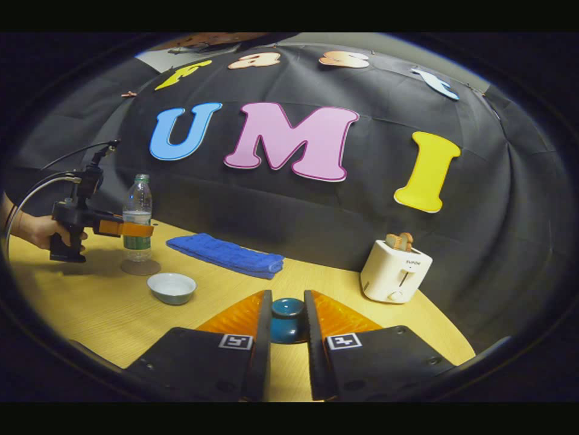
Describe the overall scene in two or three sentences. A fisheye view shows a light wooden table with several household objects on it, in front of a black cloth backdrop decorated with colourful cut-out letters. A gripper with orange fingers is at the bottom of the view, and a hand at the left holds another gripper device.
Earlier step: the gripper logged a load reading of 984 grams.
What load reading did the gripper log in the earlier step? The gripper logged a load reading of 984 grams.
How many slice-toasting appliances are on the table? Just one
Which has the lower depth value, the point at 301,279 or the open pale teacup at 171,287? open pale teacup at 171,287
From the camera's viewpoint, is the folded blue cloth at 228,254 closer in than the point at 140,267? No.
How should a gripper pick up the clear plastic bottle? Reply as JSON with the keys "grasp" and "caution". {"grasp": "close the fingers around the sides of the body and keep it upright", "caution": "squeeze gently so the thin plastic does not buckle"}
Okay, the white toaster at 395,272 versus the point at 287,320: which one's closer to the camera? point at 287,320
